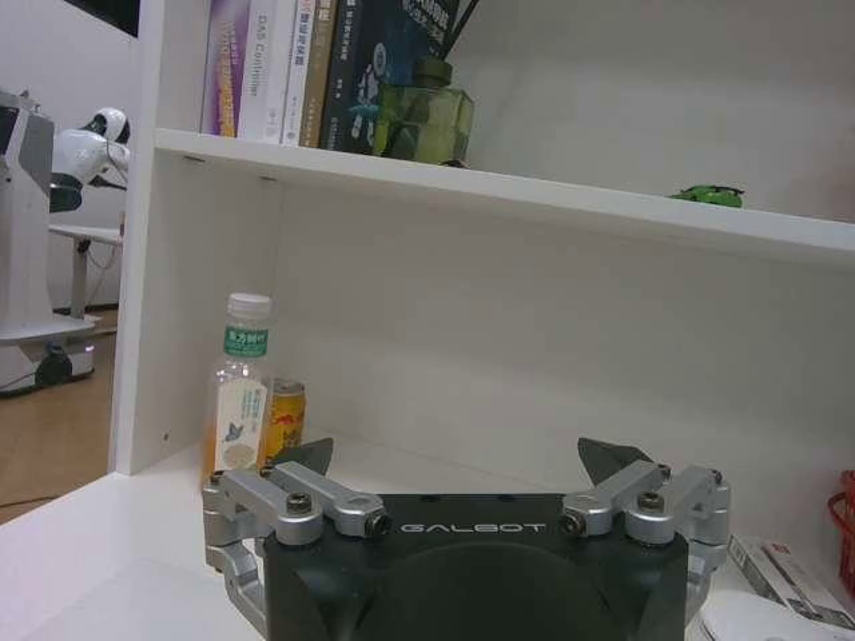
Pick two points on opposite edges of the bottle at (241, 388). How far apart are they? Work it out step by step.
Actual span ≈ 5.5 cm
Endpoints: (210, 385), (269, 392)
Apparent span = √((269 − 210)² + (392 − 385)²) = 59 px
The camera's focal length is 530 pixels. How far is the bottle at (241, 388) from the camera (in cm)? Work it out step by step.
Distance = focal length × actual span / apparent span = 530 × 5.5 / 59 = 49.4 cm
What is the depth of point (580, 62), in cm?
60.0
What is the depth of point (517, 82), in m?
0.62
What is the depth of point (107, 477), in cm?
52.4
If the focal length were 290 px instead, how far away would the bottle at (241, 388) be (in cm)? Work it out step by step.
Distance = focal length × actual span / apparent span = 290 × 5.5 / 59 = 27.0 cm
